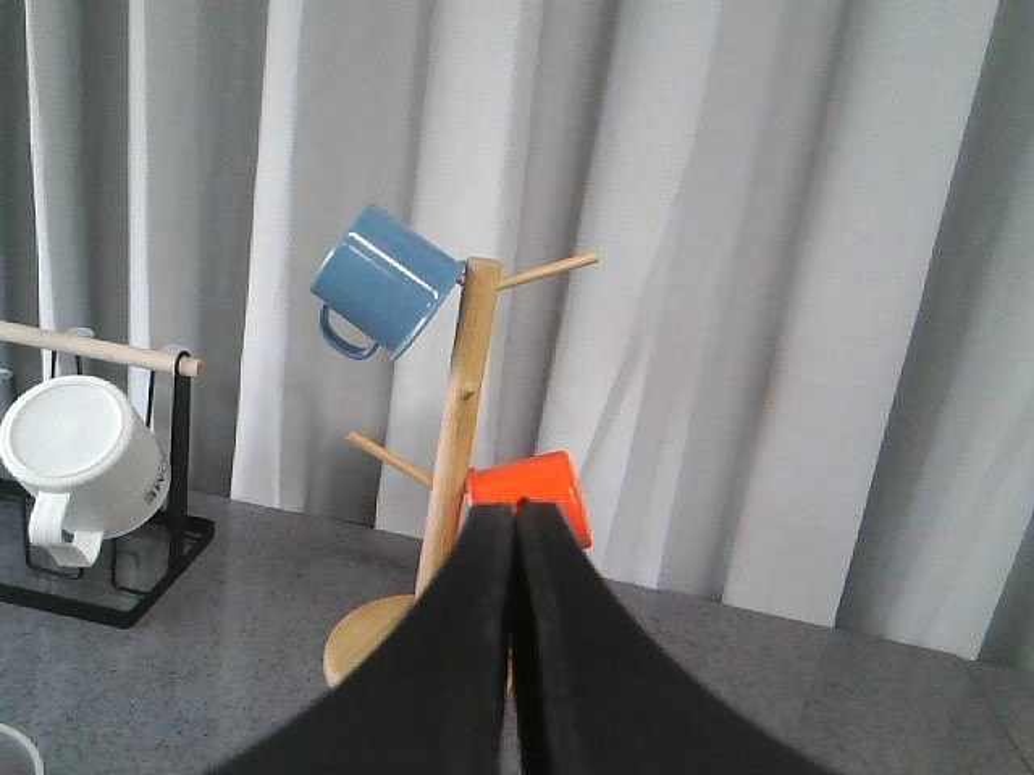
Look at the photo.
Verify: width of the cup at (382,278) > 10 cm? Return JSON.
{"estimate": false}

